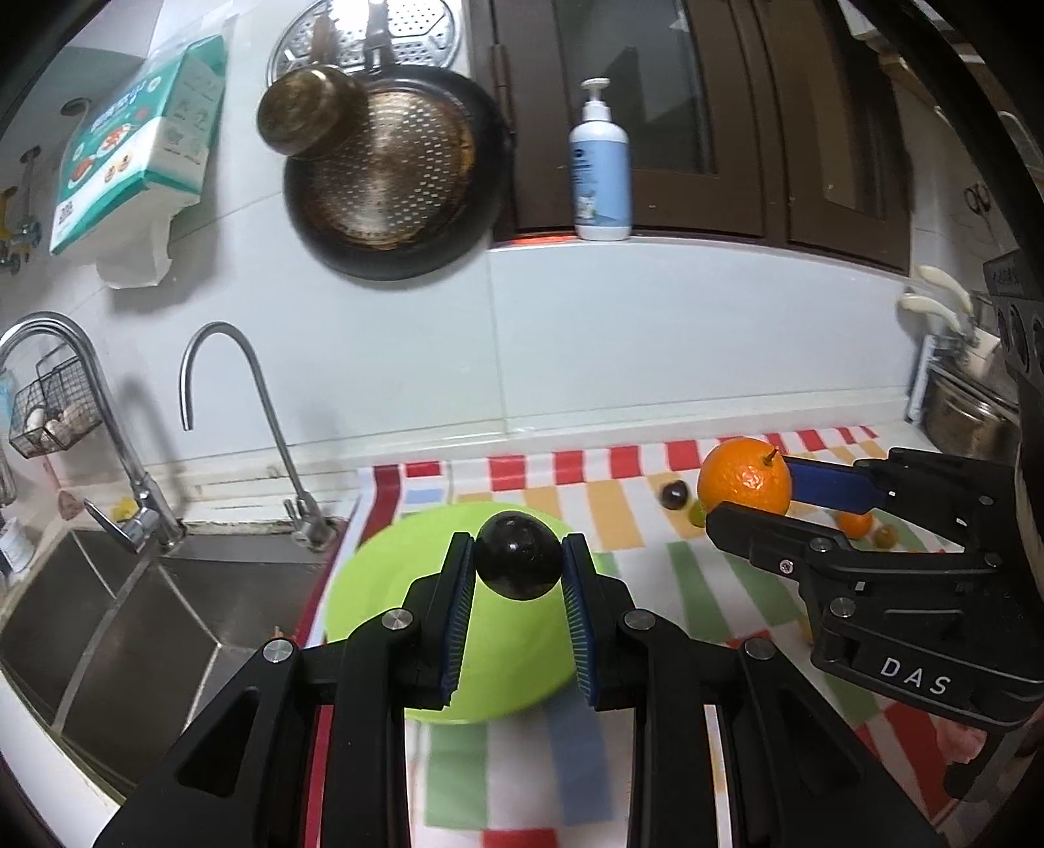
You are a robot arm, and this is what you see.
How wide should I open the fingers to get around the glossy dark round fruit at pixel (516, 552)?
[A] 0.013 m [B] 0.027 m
[B] 0.027 m
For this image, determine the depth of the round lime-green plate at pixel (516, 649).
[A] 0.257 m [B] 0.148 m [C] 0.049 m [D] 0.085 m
[A] 0.257 m
